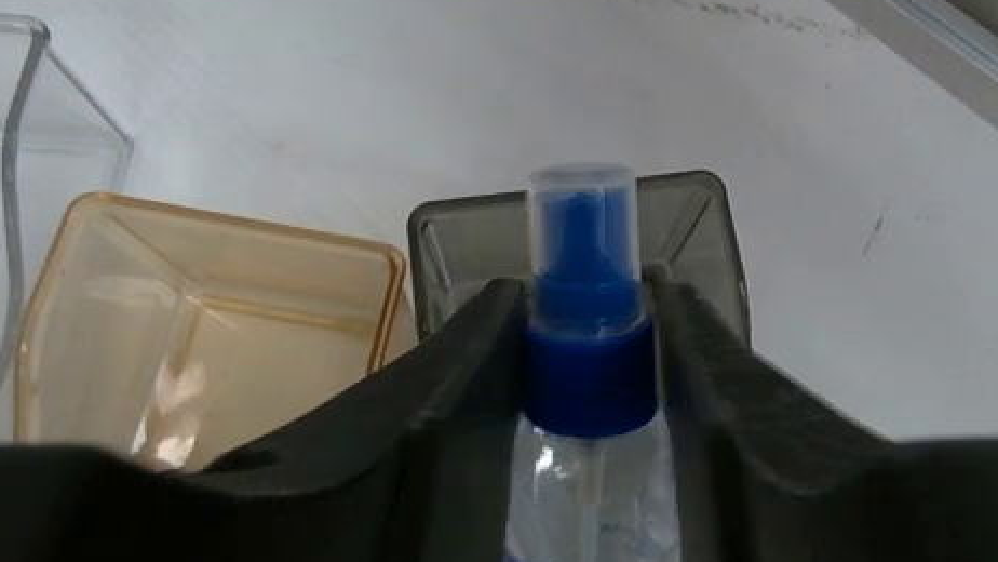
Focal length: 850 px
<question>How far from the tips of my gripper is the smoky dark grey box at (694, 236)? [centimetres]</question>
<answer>Approximately 6.9 cm.</answer>
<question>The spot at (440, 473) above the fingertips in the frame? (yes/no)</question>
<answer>No.</answer>
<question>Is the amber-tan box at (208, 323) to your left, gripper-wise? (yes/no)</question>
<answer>Yes.</answer>
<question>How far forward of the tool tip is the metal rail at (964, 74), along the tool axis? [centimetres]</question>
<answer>Approximately 15.5 cm.</answer>
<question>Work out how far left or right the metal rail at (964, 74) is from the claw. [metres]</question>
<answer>0.134 m right.</answer>
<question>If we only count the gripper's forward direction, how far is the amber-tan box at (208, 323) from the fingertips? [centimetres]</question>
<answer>Approximately 5.0 cm.</answer>
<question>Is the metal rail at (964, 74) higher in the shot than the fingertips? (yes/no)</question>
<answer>Yes.</answer>
